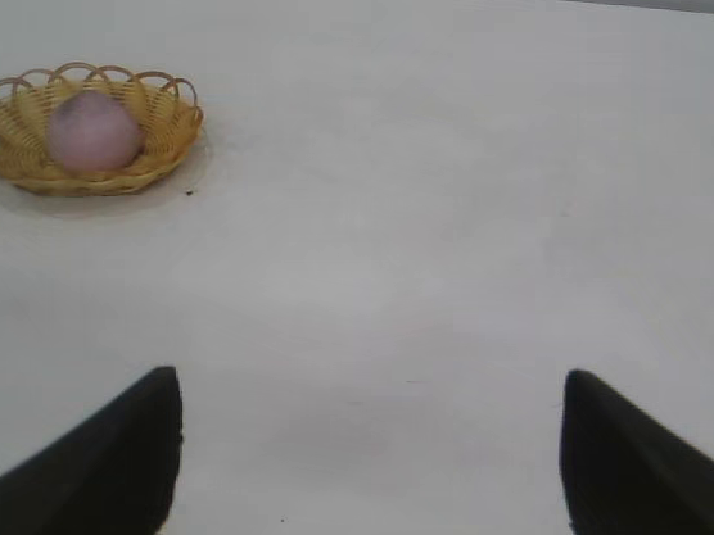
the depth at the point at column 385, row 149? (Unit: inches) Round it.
~19 in
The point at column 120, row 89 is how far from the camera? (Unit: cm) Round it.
~49 cm
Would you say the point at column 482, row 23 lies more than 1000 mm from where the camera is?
Nope
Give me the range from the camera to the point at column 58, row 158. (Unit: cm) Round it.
~44 cm
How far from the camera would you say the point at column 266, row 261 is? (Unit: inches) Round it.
~16 in
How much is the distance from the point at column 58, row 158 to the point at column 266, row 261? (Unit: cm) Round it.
~16 cm
